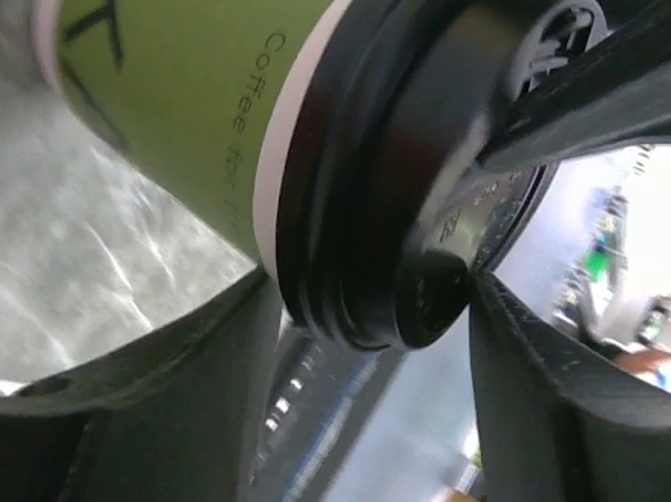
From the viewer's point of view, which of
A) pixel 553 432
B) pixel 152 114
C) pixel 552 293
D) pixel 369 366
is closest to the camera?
pixel 553 432

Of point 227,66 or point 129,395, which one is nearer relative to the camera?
point 129,395

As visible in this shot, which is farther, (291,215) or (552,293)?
(552,293)

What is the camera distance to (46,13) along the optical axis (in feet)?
0.502

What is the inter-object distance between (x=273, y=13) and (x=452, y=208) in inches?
1.89

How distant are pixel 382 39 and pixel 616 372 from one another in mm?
62

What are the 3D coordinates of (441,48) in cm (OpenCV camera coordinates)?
(1.7, -3.3, 9.5)

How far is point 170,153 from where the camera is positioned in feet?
0.418

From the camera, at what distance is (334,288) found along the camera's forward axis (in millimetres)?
110

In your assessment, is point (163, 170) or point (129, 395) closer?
point (129, 395)

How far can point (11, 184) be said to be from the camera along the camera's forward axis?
175 millimetres

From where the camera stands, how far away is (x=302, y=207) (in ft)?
0.337

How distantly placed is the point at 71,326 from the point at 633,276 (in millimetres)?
992

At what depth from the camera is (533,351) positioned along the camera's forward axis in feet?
0.296

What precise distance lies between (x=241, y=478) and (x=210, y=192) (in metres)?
0.056

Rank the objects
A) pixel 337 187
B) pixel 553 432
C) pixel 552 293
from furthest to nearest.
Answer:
pixel 552 293 > pixel 337 187 > pixel 553 432

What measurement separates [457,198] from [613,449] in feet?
0.208

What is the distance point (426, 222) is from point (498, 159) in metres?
0.017

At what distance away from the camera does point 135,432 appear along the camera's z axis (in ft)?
0.236

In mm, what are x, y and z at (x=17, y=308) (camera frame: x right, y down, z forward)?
(-97, 17, 194)

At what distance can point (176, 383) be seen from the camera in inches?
3.31

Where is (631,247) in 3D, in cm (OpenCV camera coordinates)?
(48.8, -0.5, 94.6)

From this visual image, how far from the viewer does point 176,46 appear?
0.392 ft
